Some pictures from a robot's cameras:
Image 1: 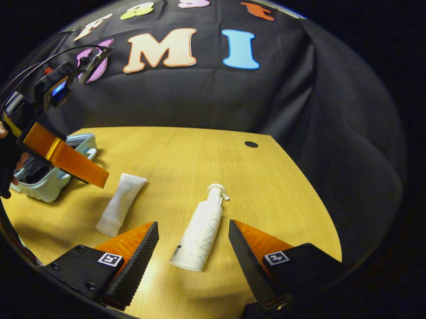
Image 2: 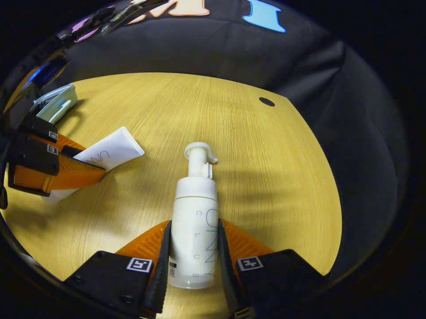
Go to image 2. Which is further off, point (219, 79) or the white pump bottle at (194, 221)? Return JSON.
{"estimate": "point (219, 79)"}

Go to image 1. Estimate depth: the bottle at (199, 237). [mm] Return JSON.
{"estimate_mm": 156}

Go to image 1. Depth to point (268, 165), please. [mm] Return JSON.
{"estimate_mm": 442}

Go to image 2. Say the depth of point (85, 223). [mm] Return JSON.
{"estimate_mm": 110}

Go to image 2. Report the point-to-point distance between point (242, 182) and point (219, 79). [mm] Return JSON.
{"estimate_mm": 507}

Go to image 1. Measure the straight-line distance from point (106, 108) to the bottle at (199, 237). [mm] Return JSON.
{"estimate_mm": 862}

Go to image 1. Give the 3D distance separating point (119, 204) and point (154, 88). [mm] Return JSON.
{"estimate_mm": 647}

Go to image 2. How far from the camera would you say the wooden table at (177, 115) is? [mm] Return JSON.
{"estimate_mm": 280}

